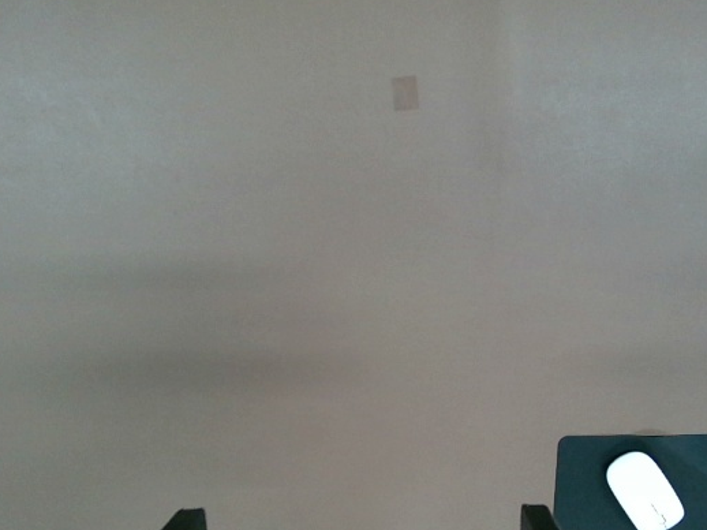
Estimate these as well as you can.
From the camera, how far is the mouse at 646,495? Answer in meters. Depth: 0.579 meters.
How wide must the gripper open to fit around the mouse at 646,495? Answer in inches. I'd put it at 2.3 inches.
